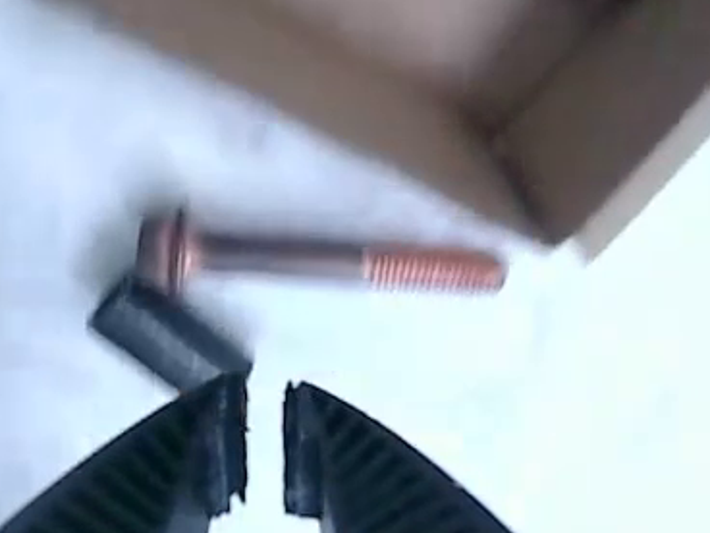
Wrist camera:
Query: Check: point x=510, y=180 nearer than 0.2 m to camera? Yes or no?
Result: yes
Query: Length of the straight line joining point x=633, y=524 and point x=355, y=68? Tell me briefly.
Result: About 0.143 m, straight-line.
Query: Say the depth of point x=355, y=68. Answer in a sentence.
Result: Point x=355, y=68 sits about 0.159 m away.
